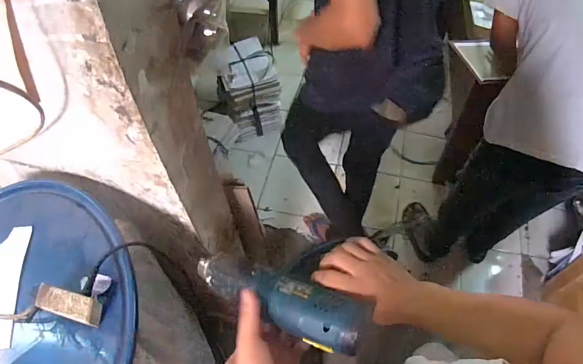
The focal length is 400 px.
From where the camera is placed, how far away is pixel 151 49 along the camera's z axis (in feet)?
1.67

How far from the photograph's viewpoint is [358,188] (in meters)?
1.18

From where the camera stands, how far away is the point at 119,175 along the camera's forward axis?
70.2cm

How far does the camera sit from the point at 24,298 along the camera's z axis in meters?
0.56

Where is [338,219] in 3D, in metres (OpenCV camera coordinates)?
(0.146, 0.116, 1.219)

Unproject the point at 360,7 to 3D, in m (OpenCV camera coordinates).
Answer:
(0.093, -0.257, 0.533)

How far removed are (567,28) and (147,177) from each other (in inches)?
35.45

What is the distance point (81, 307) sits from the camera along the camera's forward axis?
1.682 feet

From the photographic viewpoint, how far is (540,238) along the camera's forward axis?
1434mm

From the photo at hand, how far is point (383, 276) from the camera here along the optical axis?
0.49 meters

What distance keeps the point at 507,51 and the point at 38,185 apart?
1159 mm

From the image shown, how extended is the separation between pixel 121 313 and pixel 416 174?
1.37m

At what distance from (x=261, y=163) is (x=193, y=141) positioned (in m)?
1.02

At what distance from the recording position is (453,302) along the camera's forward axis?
0.44m

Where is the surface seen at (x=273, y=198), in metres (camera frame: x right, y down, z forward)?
(-0.076, 0.068, 1.654)

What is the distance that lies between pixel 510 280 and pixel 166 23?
145.4 centimetres

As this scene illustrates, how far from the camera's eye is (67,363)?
0.52 meters
